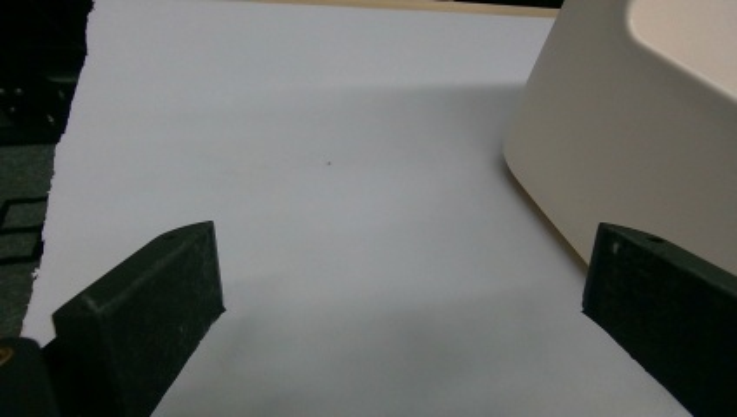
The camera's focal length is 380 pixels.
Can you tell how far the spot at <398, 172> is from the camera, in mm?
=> It's roughly 201 millimetres from the lens.
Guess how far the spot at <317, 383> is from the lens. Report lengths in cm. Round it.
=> The spot at <317, 383> sits about 12 centimetres away.
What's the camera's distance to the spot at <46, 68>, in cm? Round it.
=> I'd estimate 106 centimetres.
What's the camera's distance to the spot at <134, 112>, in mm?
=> The camera is 202 millimetres from the spot at <134, 112>.
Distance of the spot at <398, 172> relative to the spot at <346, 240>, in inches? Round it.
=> approx 2 inches
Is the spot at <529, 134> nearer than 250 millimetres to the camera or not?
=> yep
